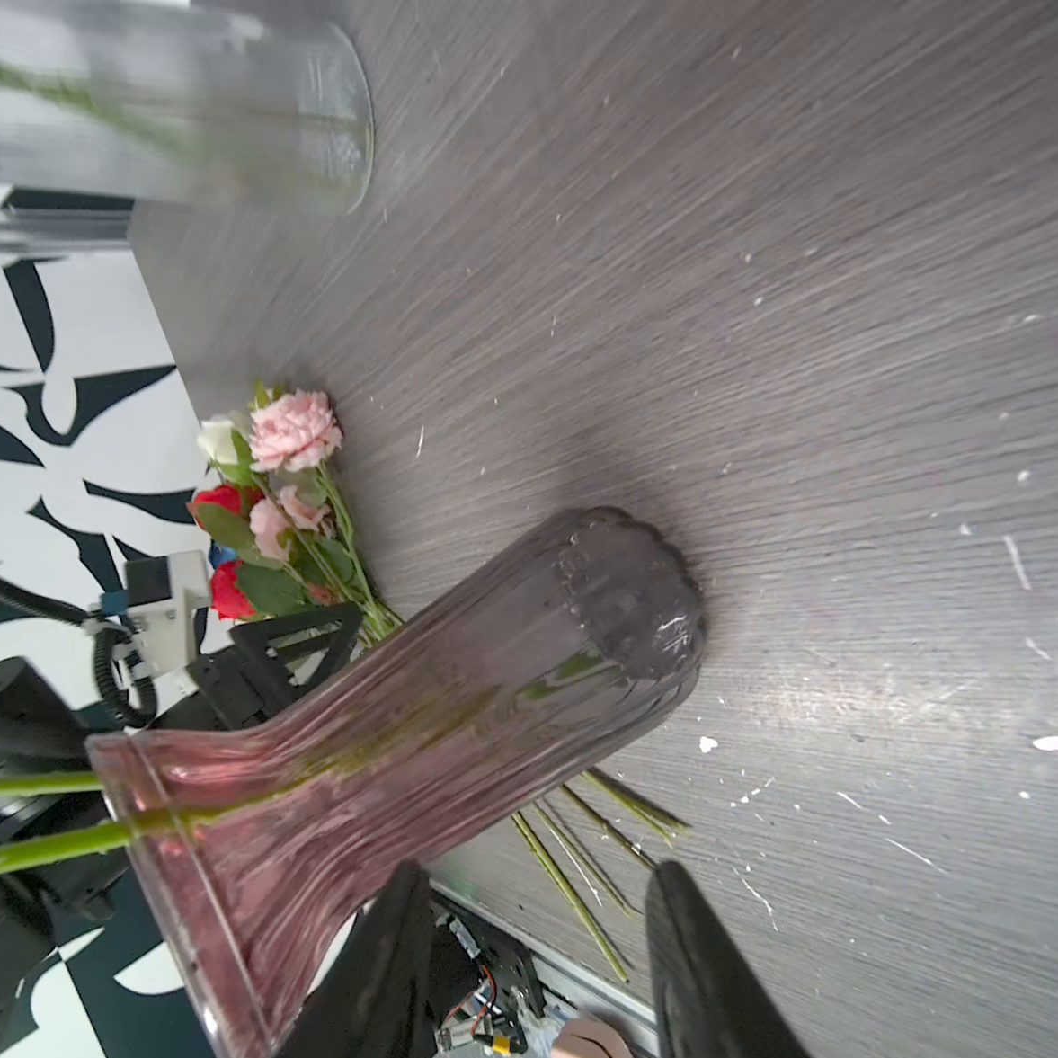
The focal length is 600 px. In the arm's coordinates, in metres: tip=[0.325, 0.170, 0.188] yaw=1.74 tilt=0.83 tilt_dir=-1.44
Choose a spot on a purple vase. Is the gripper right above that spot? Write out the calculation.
Purple vase: pixel (499, 732)
Going straight down, the gripper lands at: (917, 548)
Offset right in the picture ≈ -0.080 m
Offset up in the picture ≈ -0.054 m
Picture right, in the arm's axes = (cos(yaw), sin(yaw)) = (cos(1.74), sin(1.74)) = (-0.168, 0.986)
Picture up, in the arm's axes = (-sin(yaw), cos(yaw)) = (-0.986, -0.168)
Move = offset right × picture right + offset up × picture up = -0.080 × (-0.168, 0.986) + (-0.054) × (-0.986, -0.168) = (0.067, -0.070) m
Target = tip + move = (0.325, 0.170) + (0.067, -0.070) = (0.392, 0.100) m
Length of the move = √(0.067² + (-0.070)²) = 0.097 m
Lined up (within 0.02 m)? 0.097 ≥ 0.02, so no
